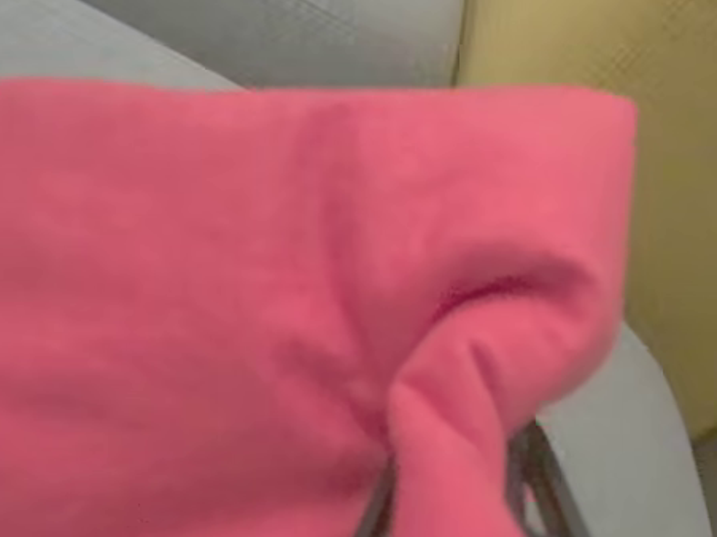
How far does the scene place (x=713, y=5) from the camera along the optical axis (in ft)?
1.24

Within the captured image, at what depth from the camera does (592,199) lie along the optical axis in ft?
0.31

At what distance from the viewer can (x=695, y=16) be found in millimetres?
384

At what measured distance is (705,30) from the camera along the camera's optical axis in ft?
1.26

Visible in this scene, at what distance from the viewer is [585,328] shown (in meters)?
0.09

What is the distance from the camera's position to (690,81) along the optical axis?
39.8cm

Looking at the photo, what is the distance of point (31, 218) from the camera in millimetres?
120

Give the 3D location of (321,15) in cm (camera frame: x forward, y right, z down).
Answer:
(49.0, -2.0, -14.7)

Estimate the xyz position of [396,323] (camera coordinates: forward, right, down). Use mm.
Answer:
(96, 5, 7)

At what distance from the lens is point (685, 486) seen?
1.143 feet

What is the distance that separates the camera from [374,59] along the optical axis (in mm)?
509

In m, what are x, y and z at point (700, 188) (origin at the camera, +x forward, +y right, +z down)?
(0.429, 0.192, -0.046)
